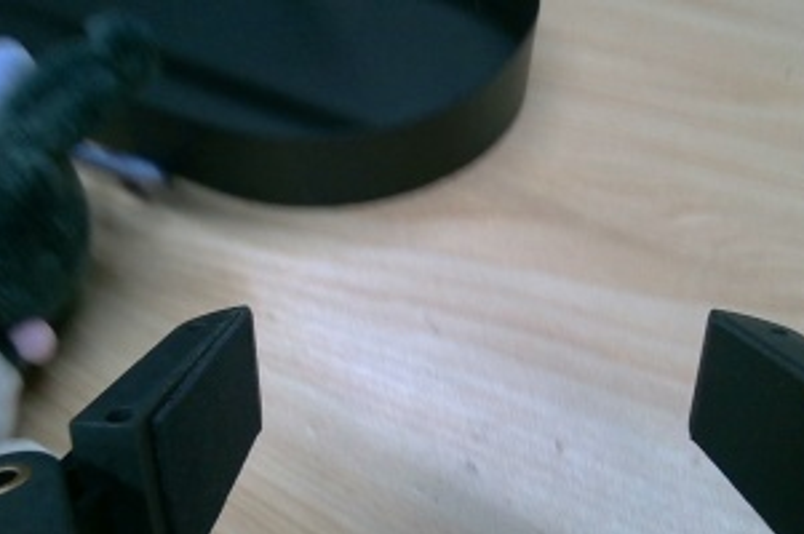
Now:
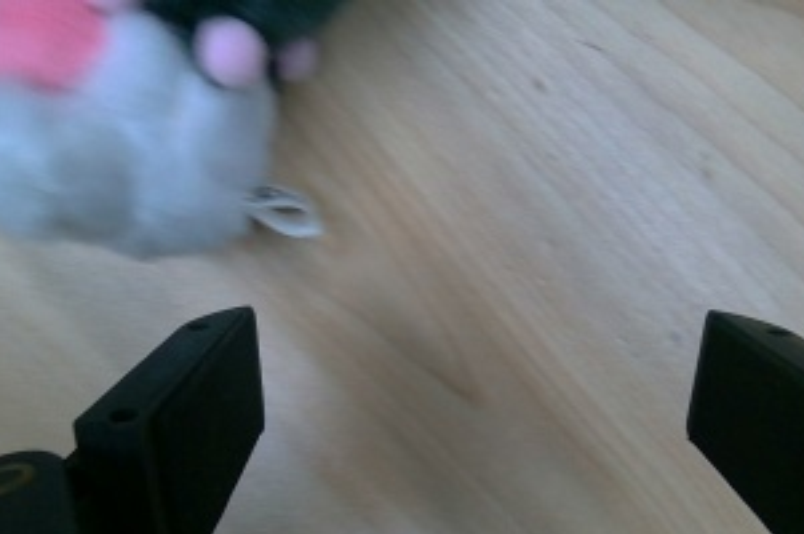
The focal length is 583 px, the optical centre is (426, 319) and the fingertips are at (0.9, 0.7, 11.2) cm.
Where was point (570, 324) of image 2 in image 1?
[354, 491]
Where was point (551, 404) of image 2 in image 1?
out of view
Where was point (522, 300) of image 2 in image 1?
[297, 485]
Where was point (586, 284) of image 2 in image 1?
[358, 449]
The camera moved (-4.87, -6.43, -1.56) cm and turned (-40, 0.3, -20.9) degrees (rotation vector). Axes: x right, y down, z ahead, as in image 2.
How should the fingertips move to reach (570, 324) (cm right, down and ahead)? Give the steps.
Match in image 1: (354, 491)
Lens distortion: small
Without the rotation = (354, 491) rotated by (40, -0.3, 20.9) degrees = (366, 32)
Parallax in y = 32 - 324 = -292 px
Pixels from centre = 32 - 319 = -287 px
Depth = (focal length × move down - pixels from centre × move ahead) / parallax = (583 × (-6.43) - (-287) × (-1.56)) / (-292) = (-3748.69 - 447.72) / (-292) = -4196.41 / (-292) = 14.4 cm
Right of the camera = (x - centre x) × depth / focal length = (570 - 426) × 14.4 / 583 = 3.6 cm
Down from the camera = (y - centre y) × depth / focal length = (324 - 319) × 14.4 / 583 = 0.1 cm
Offset = (right, down, depth) - fingertips = (3.6, 0.1, 14.4) - (0.9, 0.7, 11.2) = (2.7, -0.6, 3.2) cm
If I closed now, would that point be between the fingertips? no
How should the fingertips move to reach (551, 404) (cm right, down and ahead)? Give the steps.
Match in image 1: out of view, so can't triangulate
Depth by eye ≈ 14.7 cm
Right of the camera = (x - centre x) × depth / focal length = (551 - 426) × 14.7 / 583 = 3.2 cm
Down from the camera = (y - centre y) × depth / focal length = (404 - 319) × 14.7 / 583 = 2.1 cm
Offset = (right, down, depth) - fingertips = (3.2, 2.1, 14.7) - (0.9, 0.7, 11.2) = (2.3, 1.4, 3.5) cm
If I closed now, would that point be between the fingertips? no
